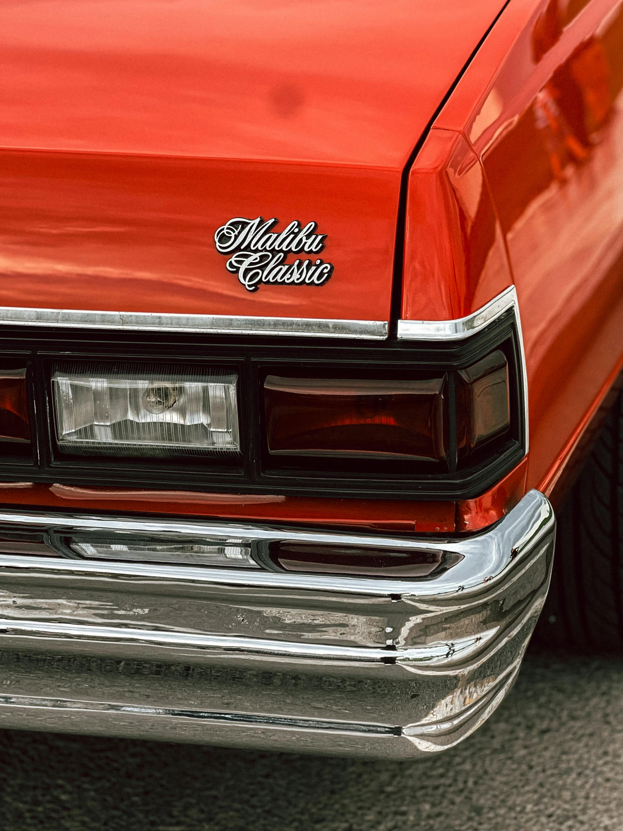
- How far apart, point to point, are point column 184, row 534 and the malibu classic emblem at column 272, row 252? Round it. Write numbers in words.
- Twenty-eight centimetres
- Depth of point column 530, row 248 from the viewer? Round it. Write numbers in words.
- One hundred forty-eight centimetres
- camera to the malibu classic emblem distance pls
Round it. Write numbers in words.
- One hundred thirty-five centimetres
- Measure the straight-line distance from point column 178, row 446 to point column 530, row 248. Round it. Write numbers in words.
- Thirty-nine centimetres
- How far off is point column 178, row 446 from whoever took this picture? Round it. Write numbers in words.
- One hundred forty-three centimetres
